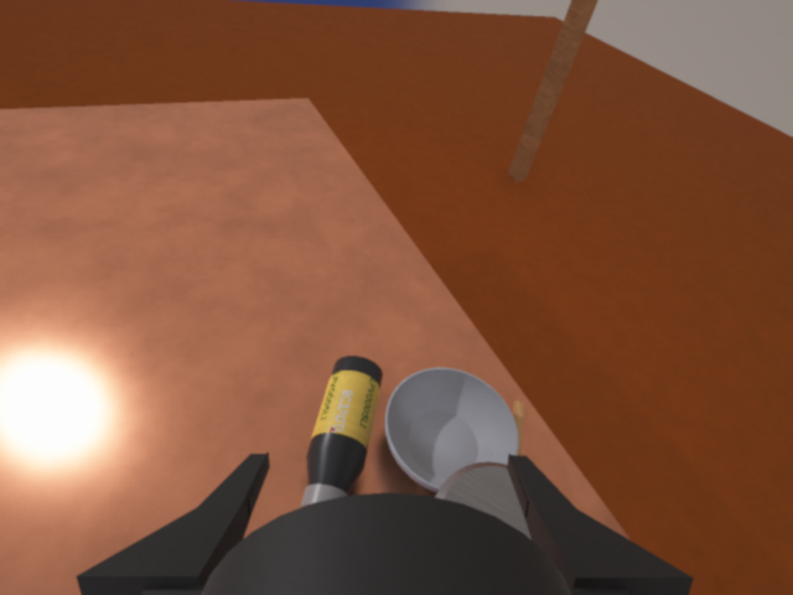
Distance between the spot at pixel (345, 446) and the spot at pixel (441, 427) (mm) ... 97
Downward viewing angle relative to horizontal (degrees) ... 45
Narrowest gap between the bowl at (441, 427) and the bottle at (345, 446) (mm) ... 9
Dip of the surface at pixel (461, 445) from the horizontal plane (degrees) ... 0
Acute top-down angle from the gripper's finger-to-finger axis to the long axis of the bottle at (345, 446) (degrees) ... 81
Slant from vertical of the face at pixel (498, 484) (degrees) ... 90
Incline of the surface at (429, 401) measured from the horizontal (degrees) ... 40
